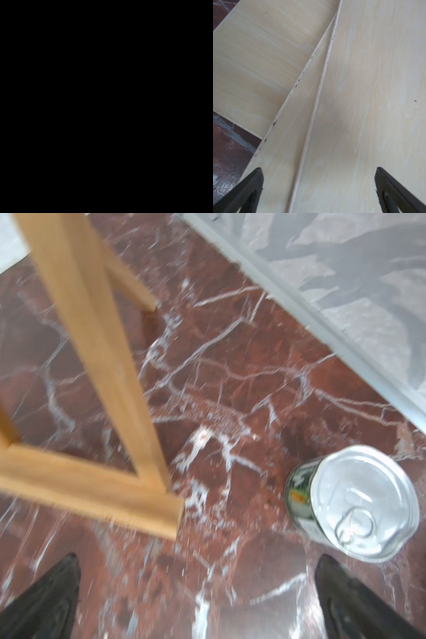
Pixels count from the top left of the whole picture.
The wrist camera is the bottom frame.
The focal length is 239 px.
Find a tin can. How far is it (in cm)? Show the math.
Position in the image: (357, 500)
Opposite edges: (333, 547), (375, 449)
Apparent size = √((375 − 333)² + (547 − 449)²) = 107 px
Real size ≈ 7.5 cm
Depth = focal length × real size / apparent size = 239 × 7.5 / 107 = 16.8 cm
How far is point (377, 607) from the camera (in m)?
0.066
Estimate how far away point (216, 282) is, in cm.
30.3
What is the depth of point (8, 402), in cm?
27.1
